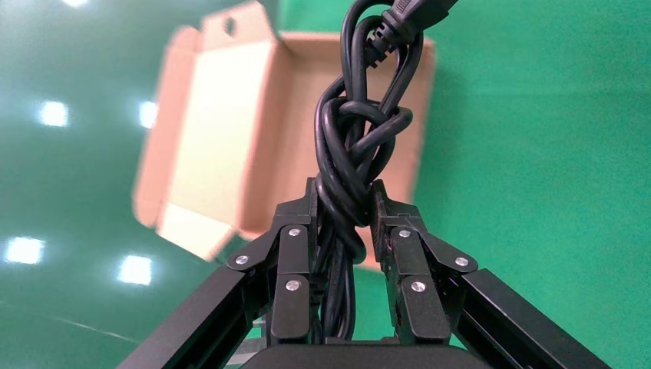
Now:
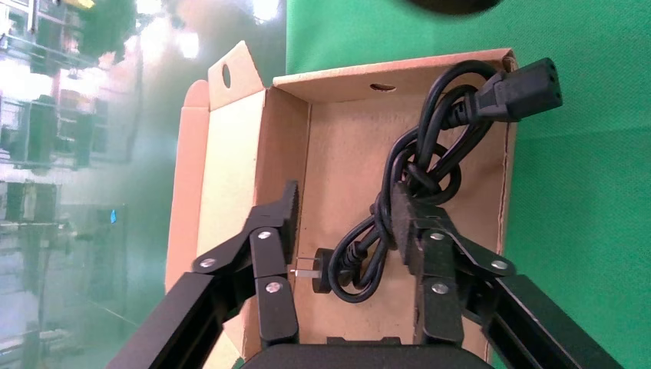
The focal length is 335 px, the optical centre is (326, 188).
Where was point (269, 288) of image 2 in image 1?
on the gripper
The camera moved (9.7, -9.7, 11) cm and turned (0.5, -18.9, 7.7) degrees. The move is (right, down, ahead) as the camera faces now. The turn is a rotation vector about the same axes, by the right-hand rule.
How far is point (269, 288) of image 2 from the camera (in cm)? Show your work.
In image 1: it moves with the camera, so can't triangulate
Depth by eye ≈ 9.6 cm
